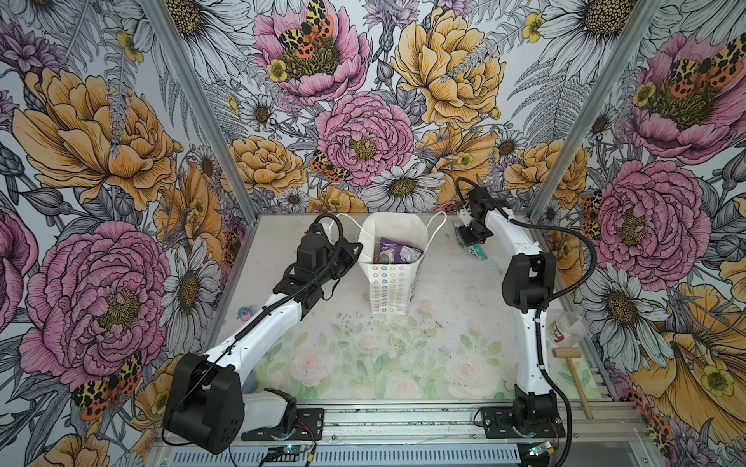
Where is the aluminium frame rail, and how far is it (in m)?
(408, 422), 0.771 m
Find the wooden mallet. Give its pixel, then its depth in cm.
(579, 386), 81.1 cm
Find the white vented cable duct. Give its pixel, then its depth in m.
(461, 455), 0.719 m
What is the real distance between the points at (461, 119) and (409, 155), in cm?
20.8
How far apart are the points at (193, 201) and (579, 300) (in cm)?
128.8
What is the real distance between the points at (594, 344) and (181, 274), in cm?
126.3
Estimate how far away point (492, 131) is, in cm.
99.8
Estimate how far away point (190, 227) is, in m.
0.874
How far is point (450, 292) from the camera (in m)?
1.006
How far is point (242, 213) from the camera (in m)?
1.206
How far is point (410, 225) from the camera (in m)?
0.908
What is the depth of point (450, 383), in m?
0.821
